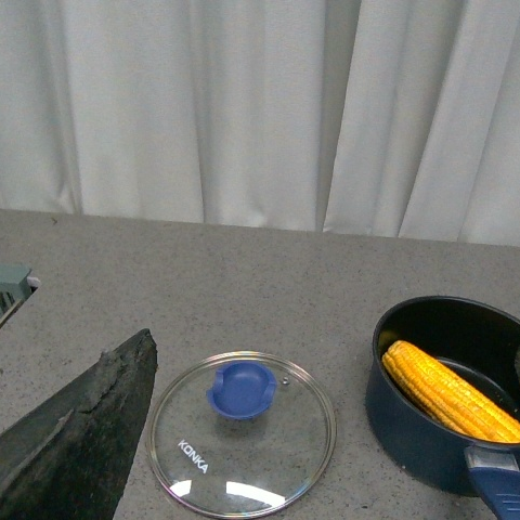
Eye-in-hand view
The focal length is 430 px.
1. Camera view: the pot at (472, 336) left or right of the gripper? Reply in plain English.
My answer: right.
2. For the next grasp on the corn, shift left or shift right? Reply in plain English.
Right, as far as I can tell.
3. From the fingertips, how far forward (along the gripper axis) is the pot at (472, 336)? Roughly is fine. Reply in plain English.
27 centimetres from the fingertips.
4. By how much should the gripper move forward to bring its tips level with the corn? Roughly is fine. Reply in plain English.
20 centimetres more.
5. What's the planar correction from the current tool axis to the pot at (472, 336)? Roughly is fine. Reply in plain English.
It's 18 centimetres right and 22 centimetres down.
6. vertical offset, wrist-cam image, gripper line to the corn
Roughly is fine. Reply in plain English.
Jog 22 centimetres down.
